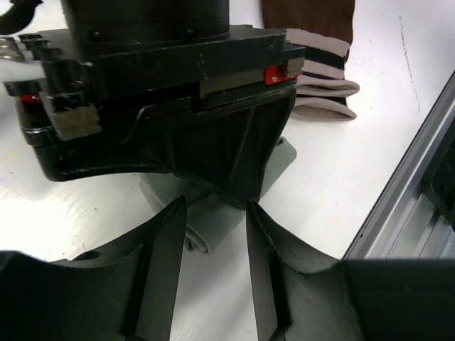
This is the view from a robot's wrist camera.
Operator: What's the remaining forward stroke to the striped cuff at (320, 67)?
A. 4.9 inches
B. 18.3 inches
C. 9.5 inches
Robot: A.
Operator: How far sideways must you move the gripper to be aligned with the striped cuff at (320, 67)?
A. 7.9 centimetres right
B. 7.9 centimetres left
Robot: A.
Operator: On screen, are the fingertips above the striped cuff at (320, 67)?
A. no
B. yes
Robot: A.
